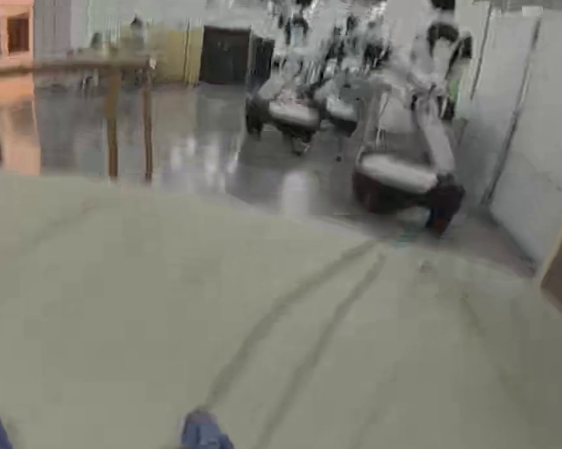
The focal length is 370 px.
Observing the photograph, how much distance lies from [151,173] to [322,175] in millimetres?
1291

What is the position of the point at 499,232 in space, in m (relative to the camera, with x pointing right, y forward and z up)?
(1.722, 2.653, 0.011)

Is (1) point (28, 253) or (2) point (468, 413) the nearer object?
(2) point (468, 413)

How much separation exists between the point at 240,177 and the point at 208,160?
440 millimetres

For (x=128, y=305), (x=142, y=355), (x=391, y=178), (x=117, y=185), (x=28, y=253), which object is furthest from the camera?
(x=391, y=178)

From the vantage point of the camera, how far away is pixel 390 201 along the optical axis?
2.21 meters

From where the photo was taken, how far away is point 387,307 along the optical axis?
590 mm

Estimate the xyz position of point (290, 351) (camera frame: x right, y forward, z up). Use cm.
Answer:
(1.5, 44.9, -15.8)

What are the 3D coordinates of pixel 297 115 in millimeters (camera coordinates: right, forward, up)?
(178, 3449, 1030)

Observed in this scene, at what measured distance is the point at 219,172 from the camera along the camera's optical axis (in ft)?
8.63

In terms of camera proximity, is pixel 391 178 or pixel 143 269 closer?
pixel 143 269

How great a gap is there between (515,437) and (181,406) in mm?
435

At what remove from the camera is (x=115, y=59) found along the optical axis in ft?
4.88

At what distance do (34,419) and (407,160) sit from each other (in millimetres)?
2340

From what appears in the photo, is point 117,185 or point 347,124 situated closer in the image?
point 117,185

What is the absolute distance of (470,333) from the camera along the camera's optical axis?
0.57m

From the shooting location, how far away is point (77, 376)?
33.6 cm

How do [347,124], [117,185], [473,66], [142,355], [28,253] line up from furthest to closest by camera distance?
[347,124]
[473,66]
[117,185]
[28,253]
[142,355]

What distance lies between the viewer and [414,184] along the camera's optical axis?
2.15 m

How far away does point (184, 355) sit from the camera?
0.40 m

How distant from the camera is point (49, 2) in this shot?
509.6 cm

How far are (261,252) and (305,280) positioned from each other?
103mm

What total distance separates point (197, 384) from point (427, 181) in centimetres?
206.4
